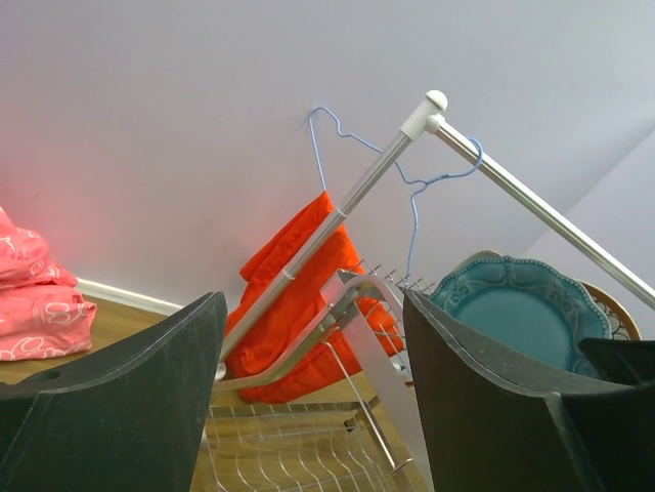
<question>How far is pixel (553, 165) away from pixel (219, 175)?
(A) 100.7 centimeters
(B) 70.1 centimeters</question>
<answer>(B) 70.1 centimeters</answer>
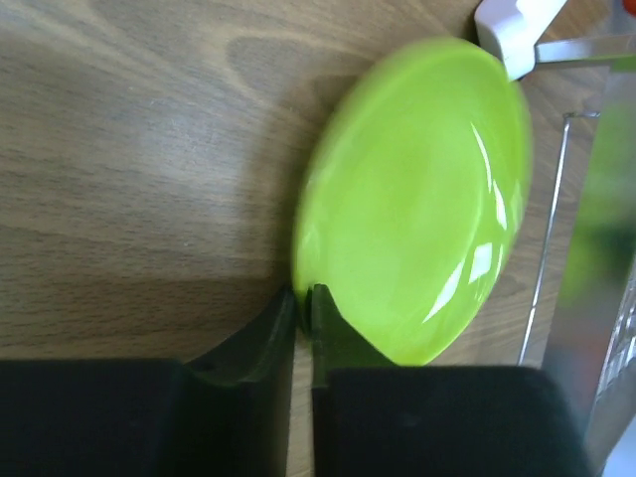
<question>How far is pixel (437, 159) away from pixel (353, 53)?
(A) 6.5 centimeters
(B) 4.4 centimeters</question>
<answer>(A) 6.5 centimeters</answer>
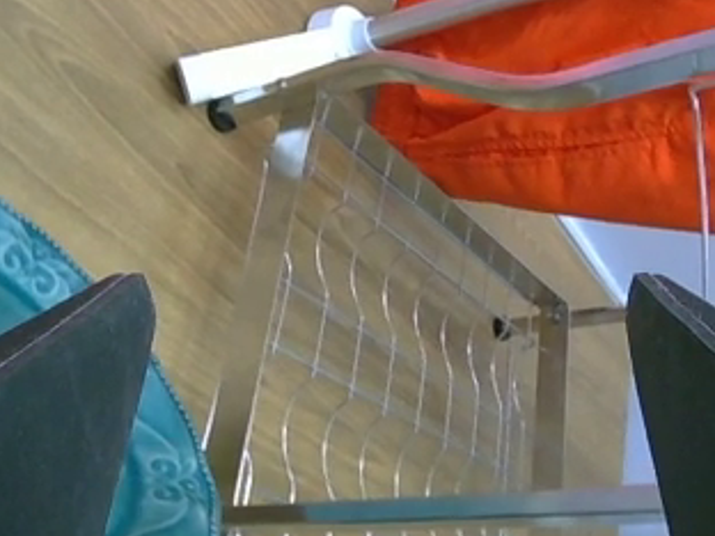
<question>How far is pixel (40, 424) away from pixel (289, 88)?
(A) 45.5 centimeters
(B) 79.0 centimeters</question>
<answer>(A) 45.5 centimeters</answer>
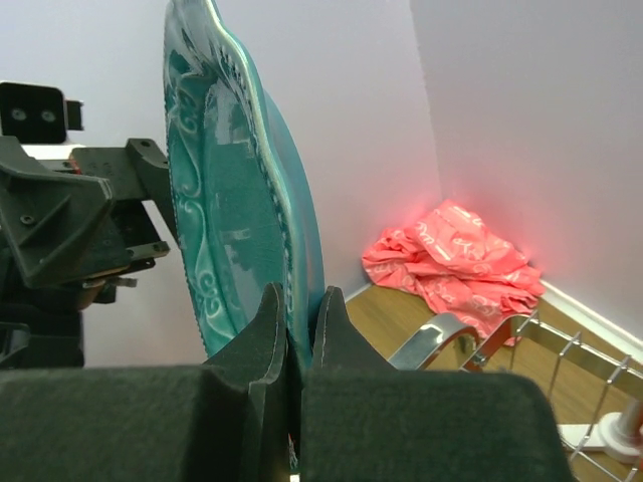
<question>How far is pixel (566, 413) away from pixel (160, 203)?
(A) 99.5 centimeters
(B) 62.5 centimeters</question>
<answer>(B) 62.5 centimeters</answer>
